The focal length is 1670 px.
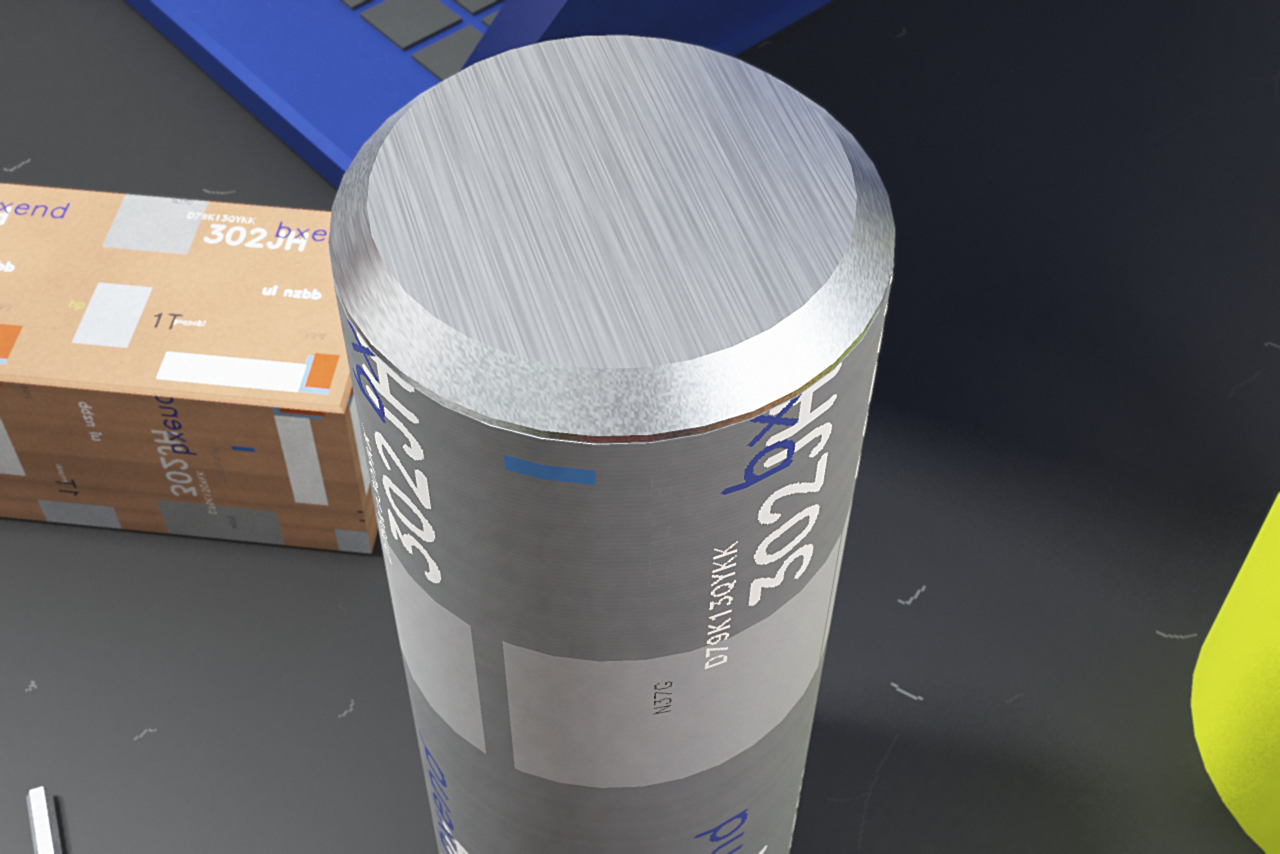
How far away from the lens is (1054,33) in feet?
1.269

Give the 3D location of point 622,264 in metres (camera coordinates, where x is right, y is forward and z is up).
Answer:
(-0.002, 0.148, 0.014)

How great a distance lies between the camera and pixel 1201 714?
0.878 ft

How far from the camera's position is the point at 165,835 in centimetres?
25.7

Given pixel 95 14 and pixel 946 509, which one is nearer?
pixel 946 509

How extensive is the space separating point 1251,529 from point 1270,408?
0.030 m

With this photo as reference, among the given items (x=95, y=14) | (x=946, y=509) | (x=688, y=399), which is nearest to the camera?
(x=688, y=399)

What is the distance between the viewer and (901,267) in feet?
1.107

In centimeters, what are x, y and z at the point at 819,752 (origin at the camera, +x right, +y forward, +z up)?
(2.9, 26.7, -5.2)

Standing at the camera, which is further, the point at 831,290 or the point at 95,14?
the point at 95,14

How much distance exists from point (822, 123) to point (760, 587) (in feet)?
0.150

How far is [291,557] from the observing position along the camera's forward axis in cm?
29.0

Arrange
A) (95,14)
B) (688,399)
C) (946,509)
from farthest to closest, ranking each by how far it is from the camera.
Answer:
(95,14), (946,509), (688,399)

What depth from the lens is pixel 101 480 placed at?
28.2cm

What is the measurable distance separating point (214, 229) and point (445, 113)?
5.38 inches

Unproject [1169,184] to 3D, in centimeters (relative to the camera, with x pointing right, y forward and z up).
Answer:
(11.2, 35.4, 5.1)

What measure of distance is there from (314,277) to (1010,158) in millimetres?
159

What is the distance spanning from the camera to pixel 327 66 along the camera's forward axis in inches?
14.07

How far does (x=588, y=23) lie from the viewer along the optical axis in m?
0.264

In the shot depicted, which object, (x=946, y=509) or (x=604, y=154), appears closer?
(x=604, y=154)

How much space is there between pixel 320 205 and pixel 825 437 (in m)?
0.215

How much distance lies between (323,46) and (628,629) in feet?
0.764

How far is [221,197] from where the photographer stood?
0.349m
